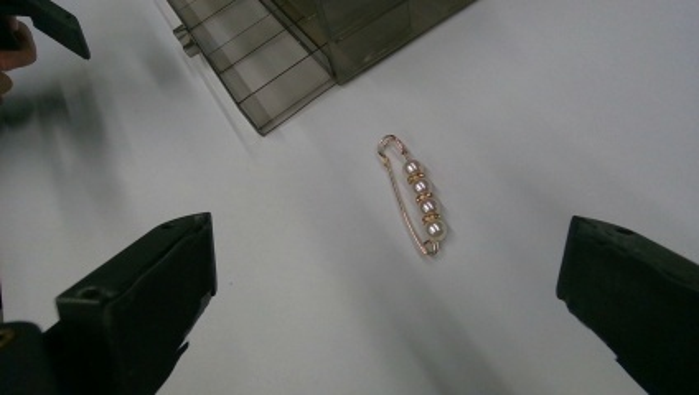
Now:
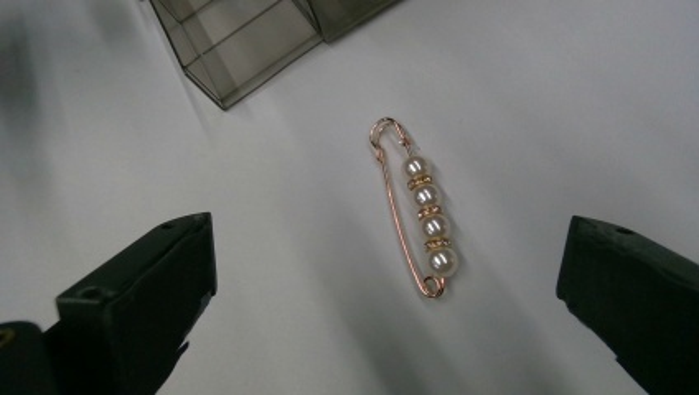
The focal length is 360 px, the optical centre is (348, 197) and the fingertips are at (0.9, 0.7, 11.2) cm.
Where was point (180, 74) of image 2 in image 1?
[228, 110]
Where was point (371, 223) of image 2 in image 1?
[382, 208]
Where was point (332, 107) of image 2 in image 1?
[347, 130]
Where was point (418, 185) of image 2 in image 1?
[415, 179]
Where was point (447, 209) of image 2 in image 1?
[437, 196]
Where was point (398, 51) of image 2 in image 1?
[394, 89]
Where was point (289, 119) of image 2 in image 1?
[314, 140]
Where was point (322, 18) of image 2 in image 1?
[337, 67]
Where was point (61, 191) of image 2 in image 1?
[131, 201]
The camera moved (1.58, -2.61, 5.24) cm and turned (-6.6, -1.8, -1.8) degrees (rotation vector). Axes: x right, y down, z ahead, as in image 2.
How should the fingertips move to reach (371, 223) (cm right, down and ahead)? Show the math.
In image 1: (382, 208)
Lens distortion: small
With the camera's turn undone = (382, 208) rotated by (6.6, 1.8, 1.8) degrees = (394, 168)
Parallax in y = 168 - 223 = -55 px
Pixels from centre = 168 - 197 = -29 px
Depth = (focal length * move down - pixels from centre * move ahead) / parallax = (360 * (-2.61) - (-29) * 5.24) / (-55) = (-939.6 - (-151.96)) / (-55) = -787.64 / (-55) = 14.3 cm
Right of the camera = (x - centre x) * depth / focal length = (371 - 348) * 14.3 / 360 = 0.9 cm
Down from the camera = (y - centre y) * depth / focal length = (223 - 197) * 14.3 / 360 = 1.0 cm
From the fingertips = (right, down, depth) - fingertips = (0.9, 1.0, 14.3) - (0.9, 0.7, 11.2) = (0.0, 0.3, 3.1) cm
Between the fingers? no
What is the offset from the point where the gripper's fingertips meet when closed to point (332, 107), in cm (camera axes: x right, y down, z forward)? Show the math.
In image 1: (347, 130)
Lens distortion: small
With the camera's turn undone = (347, 130) rotated by (6.6, 1.8, 1.8) degrees = (361, 86)
Parallax in x = 361 - 332 = 29 px
Pixels from centre = 361 - 348 = 13 px
Depth = (focal length * move right - pixels from centre * move ahead) / parallax = (360 * 1.58 - 13 * 5.24) / 29 = (568.8 - 68.12) / 29 = 500.68 / 29 = 17.3 cm
Right of the camera = (x - centre x) * depth / focal length = (332 - 348) * 17.3 / 360 = -0.8 cm
Down from the camera = (y - centre y) * depth / focal length = (107 - 197) * 17.3 / 360 = -4.3 cm
From the fingertips = (right, down, depth) - fingertips = (-0.8, -4.3, 17.3) - (0.9, 0.7, 11.2) = (-1.7, -5.0, 6.1) cm
Between the fingers? no
